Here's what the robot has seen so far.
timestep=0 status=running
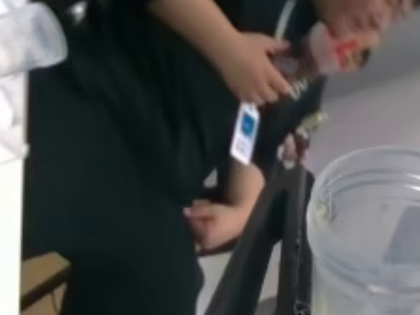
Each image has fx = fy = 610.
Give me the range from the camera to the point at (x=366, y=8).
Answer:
112.8 centimeters
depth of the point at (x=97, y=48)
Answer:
102.4 centimeters
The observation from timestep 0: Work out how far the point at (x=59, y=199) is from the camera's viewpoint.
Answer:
95.5 centimeters
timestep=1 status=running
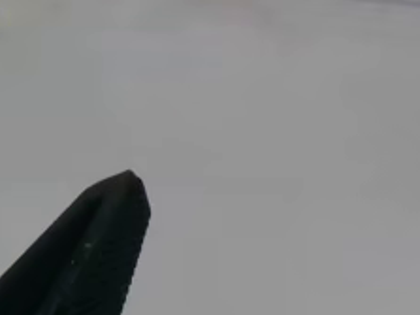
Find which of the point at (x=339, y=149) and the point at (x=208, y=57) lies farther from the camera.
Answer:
The point at (x=208, y=57)
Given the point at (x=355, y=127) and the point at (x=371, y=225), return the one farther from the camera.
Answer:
The point at (x=355, y=127)
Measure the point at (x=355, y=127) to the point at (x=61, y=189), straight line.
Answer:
17.2 centimeters
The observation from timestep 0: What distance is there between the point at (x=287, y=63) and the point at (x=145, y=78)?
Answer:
24.3 centimeters
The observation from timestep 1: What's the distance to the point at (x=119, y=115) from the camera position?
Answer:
39.3 centimeters
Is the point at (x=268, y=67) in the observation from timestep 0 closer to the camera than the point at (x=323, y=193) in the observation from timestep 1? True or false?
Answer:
False
